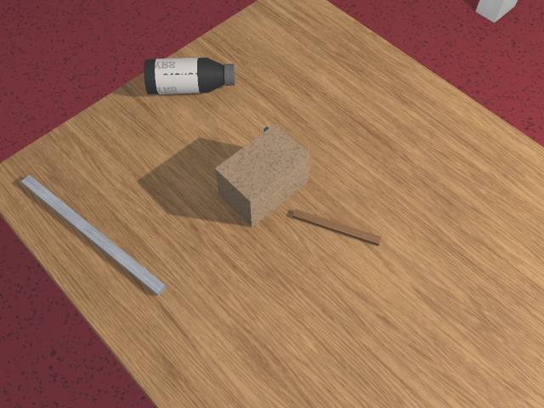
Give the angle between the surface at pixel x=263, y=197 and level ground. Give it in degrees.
90 deg
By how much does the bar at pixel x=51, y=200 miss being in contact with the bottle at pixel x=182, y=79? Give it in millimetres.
188 millimeters
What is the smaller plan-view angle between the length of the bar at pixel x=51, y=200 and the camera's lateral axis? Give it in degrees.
39 deg
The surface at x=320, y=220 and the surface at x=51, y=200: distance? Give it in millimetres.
336 millimeters
